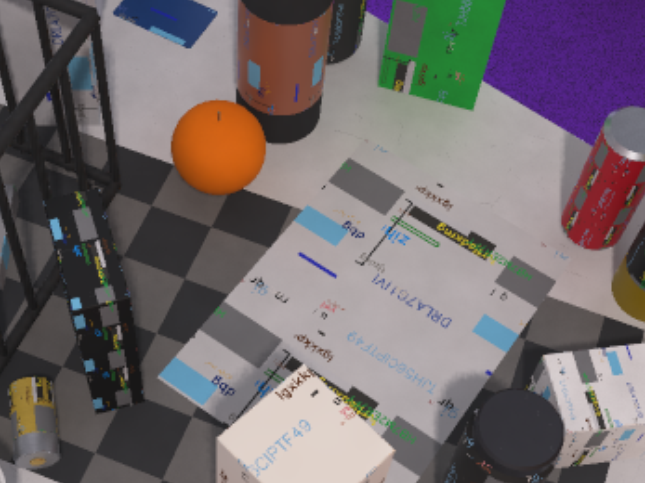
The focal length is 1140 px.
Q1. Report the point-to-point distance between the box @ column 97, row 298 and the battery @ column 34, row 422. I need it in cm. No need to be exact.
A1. 14 centimeters

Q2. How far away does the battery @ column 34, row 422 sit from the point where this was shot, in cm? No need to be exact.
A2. 82 centimeters

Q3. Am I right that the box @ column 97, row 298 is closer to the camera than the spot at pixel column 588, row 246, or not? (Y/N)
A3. Y

